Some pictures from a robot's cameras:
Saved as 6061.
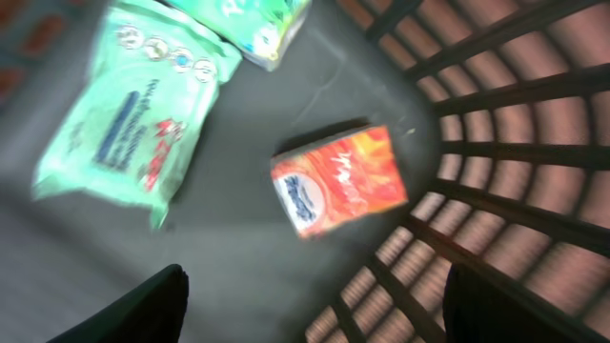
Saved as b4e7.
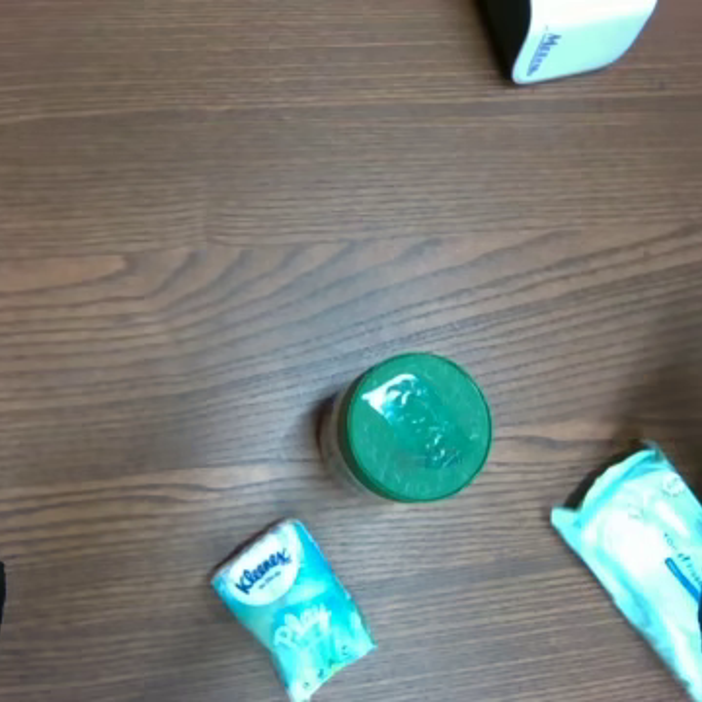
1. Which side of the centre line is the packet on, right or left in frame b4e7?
right
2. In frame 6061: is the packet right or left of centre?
left
